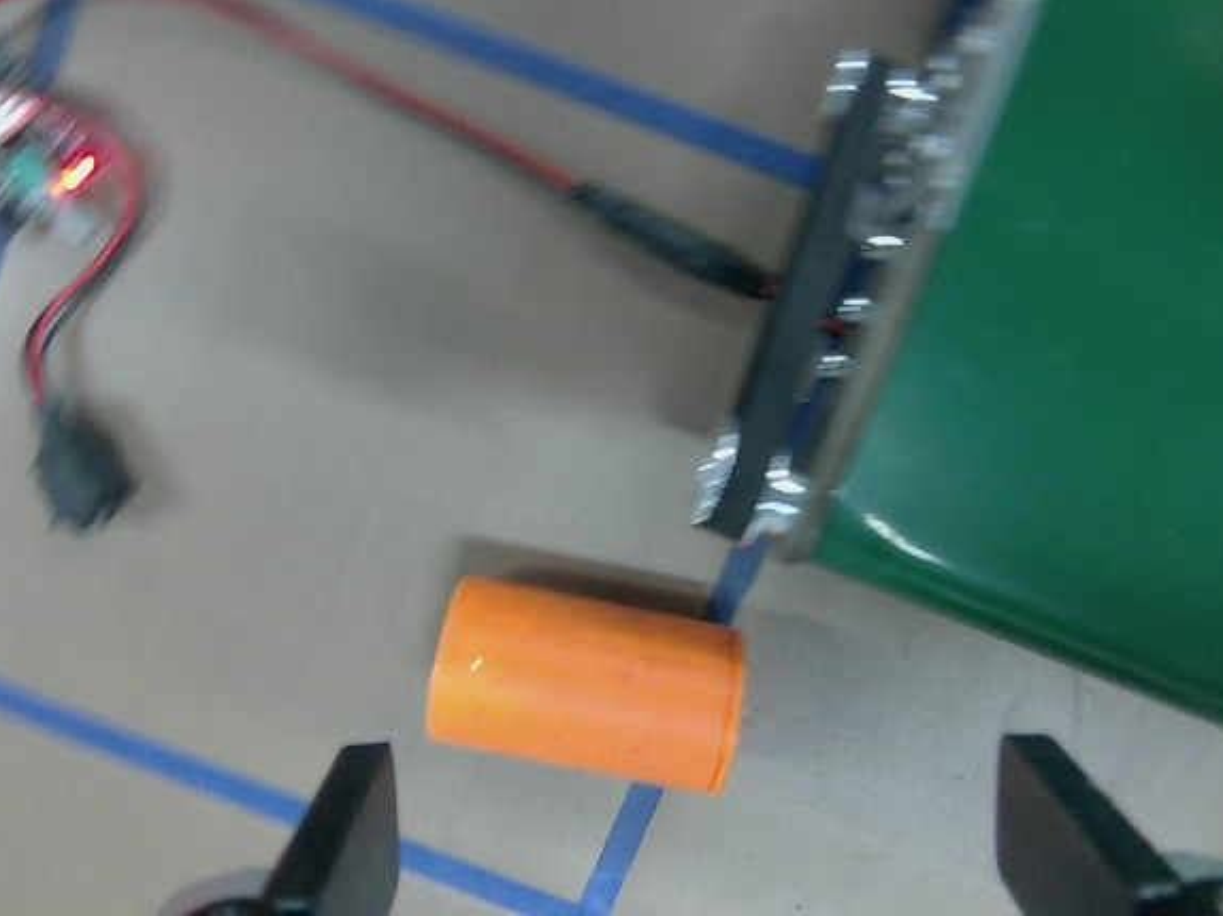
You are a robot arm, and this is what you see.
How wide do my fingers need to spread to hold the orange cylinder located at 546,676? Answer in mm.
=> Looks like 43 mm.
